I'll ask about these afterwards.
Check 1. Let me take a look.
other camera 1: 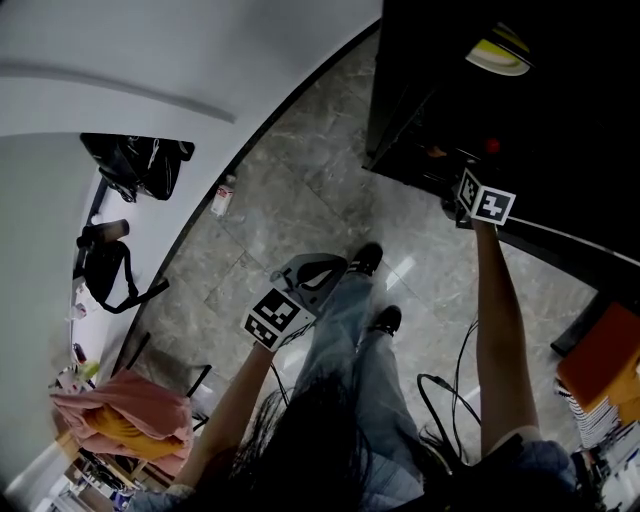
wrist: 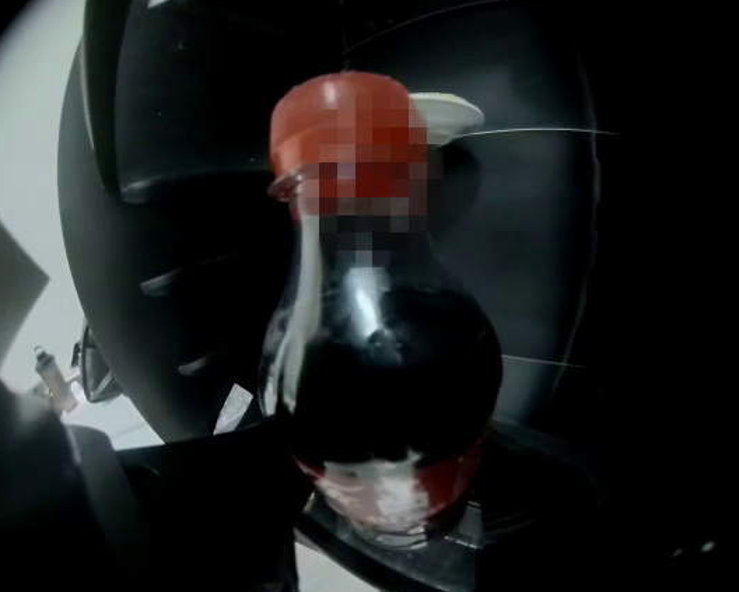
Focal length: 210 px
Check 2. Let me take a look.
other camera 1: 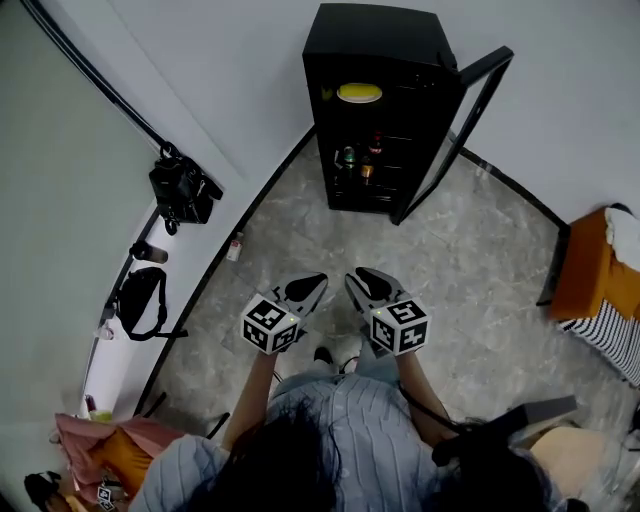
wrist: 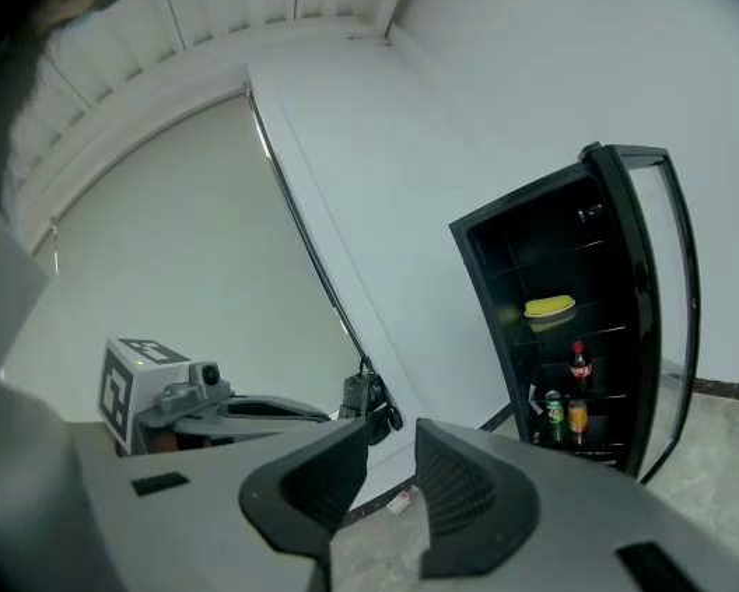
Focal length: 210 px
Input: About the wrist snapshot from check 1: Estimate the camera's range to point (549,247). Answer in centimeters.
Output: 14.3 cm
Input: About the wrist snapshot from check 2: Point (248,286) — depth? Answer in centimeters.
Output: 102.6 cm
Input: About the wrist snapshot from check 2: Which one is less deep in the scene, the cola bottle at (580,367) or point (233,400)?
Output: point (233,400)
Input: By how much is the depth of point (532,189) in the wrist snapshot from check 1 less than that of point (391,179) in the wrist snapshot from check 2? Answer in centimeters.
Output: 78.8 cm
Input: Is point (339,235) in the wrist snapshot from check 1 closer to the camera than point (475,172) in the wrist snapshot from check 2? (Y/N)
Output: Y
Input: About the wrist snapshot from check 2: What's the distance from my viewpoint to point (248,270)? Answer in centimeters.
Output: 103.2 cm
